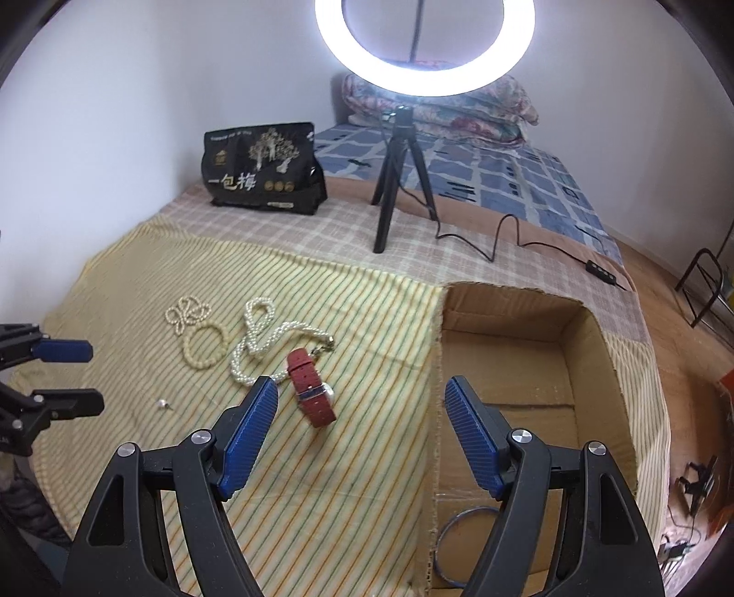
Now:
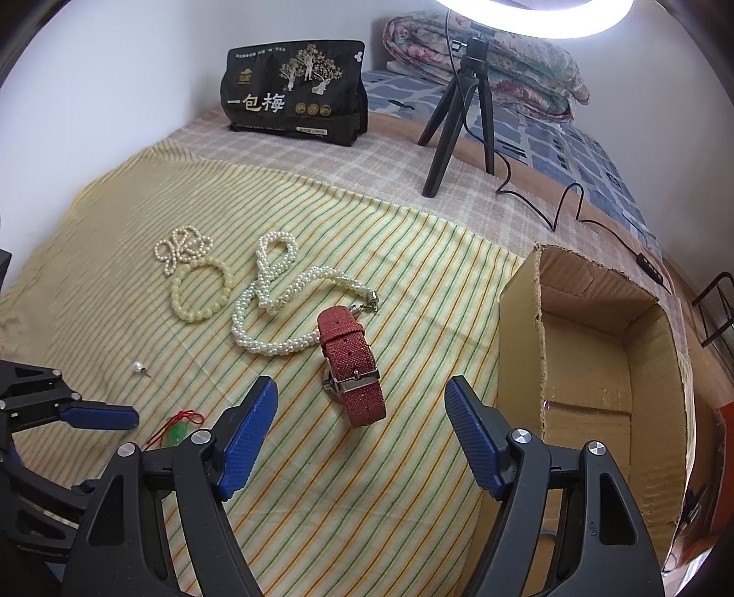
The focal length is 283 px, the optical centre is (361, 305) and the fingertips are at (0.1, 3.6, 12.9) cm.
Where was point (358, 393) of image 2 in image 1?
[313, 401]
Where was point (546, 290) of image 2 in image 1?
[468, 316]
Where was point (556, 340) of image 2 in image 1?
[487, 354]
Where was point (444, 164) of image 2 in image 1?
[387, 223]
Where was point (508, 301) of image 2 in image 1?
[433, 330]
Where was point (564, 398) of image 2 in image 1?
[495, 400]
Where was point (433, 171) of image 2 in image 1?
[379, 230]
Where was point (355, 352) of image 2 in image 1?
[309, 375]
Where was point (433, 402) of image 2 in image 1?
[378, 410]
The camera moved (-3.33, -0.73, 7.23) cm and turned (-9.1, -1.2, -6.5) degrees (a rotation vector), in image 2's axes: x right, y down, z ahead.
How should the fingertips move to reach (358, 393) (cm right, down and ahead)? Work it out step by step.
Match in image 1: (313, 401)
Lens distortion: too large to triangulate
Depth by eye ≈ 12.0 cm
Right of the camera = (x - centre x) × depth / focal length = (358 - 361) × 12.0 / 283 = -0.1 cm
Down from the camera = (y - centre y) × depth / focal length = (393 - 305) × 12.0 / 283 = 3.7 cm
Offset = (right, down, depth) - fingertips = (-0.1, 3.7, 12.0) - (0.1, 3.6, 12.9) = (-0.2, 0.1, -0.9) cm
If I closed now, would that point be between the fingertips? yes
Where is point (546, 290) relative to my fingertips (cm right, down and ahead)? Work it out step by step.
Match in image 1: (468, 316)
Lens distortion: too large to triangulate
Depth by eye ≈ 18.5 cm
Right of the camera ≈ 14.3 cm
Down from the camera ≈ -1.1 cm
Offset = (right, down, depth) - fingertips = (14.3, -1.1, 18.5) - (0.1, 3.6, 12.9) = (14.2, -4.7, 5.6) cm
If I closed now, would that point be between the fingertips? no
